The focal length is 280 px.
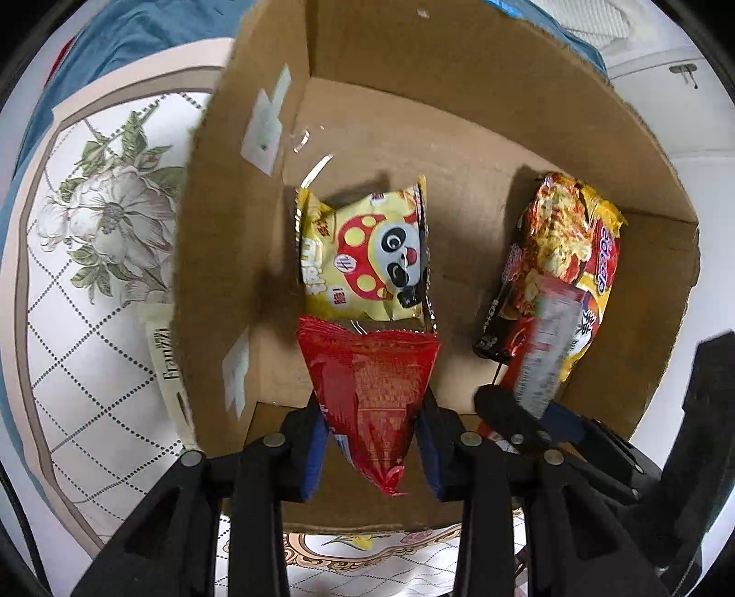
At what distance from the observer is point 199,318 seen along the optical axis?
8.4cm

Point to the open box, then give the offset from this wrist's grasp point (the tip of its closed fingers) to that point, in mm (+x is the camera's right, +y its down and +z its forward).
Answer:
[459,115], offset (62, -167, 20)

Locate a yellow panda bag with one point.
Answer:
[367,256]

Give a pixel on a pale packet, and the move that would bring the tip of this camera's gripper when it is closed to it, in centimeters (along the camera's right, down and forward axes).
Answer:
(168,367), offset (-12.8, 0.2, 1.5)

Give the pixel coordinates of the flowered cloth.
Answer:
(92,229)

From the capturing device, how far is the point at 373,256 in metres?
0.136

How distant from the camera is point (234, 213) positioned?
3.79 inches

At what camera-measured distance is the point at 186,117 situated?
110 mm

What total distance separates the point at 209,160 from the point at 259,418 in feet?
0.561

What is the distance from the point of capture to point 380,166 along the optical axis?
158 millimetres

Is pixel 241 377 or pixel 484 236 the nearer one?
pixel 241 377

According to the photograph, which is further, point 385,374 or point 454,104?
point 454,104

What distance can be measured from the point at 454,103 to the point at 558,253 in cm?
12.2

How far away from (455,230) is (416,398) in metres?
0.128

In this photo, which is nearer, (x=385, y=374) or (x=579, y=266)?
(x=385, y=374)

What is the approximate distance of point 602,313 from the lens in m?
0.175

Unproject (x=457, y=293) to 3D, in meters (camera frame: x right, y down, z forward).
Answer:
(0.064, -0.012, 0.195)

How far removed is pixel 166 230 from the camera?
0.133 m

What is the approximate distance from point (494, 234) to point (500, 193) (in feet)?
0.102

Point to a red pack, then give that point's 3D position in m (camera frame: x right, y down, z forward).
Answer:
[367, 381], at (0.000, 0.024, 0.093)

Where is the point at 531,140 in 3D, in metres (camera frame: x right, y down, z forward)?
(0.117, -0.121, 0.151)

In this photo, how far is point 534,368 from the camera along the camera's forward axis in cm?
11.8
